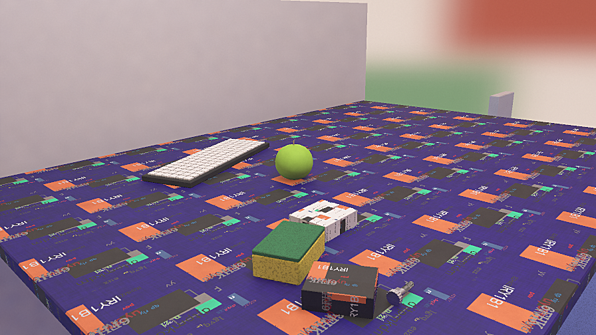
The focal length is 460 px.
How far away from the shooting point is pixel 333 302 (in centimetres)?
53.0

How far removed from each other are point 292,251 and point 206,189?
0.402 metres

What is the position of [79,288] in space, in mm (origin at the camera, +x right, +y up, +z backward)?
(-284, -158, -596)

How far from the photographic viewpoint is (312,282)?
1.804 feet

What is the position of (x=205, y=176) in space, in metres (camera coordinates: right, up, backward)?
(-0.202, -0.020, -0.999)

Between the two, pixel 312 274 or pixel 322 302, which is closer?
pixel 322 302

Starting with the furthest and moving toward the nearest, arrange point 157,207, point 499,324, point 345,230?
point 157,207 > point 345,230 > point 499,324

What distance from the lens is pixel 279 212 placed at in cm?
82.8

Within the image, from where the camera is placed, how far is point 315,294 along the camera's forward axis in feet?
1.749

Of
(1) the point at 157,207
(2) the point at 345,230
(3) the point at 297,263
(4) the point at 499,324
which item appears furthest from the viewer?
(1) the point at 157,207

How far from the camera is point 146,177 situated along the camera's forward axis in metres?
0.999

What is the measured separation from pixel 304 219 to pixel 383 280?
174 mm

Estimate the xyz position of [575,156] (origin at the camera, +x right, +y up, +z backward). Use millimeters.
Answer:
(685, 27, -1135)

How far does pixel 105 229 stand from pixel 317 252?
37.1cm

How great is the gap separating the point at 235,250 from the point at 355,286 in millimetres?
221

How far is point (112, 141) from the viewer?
4.011 ft

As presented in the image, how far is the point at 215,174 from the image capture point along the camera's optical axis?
1.034 metres

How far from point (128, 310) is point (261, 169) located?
56.8 cm

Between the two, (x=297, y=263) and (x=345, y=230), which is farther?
(x=345, y=230)

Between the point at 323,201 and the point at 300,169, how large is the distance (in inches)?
6.90

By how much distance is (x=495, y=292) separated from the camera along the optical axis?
57.2 centimetres

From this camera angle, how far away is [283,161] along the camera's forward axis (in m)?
0.964
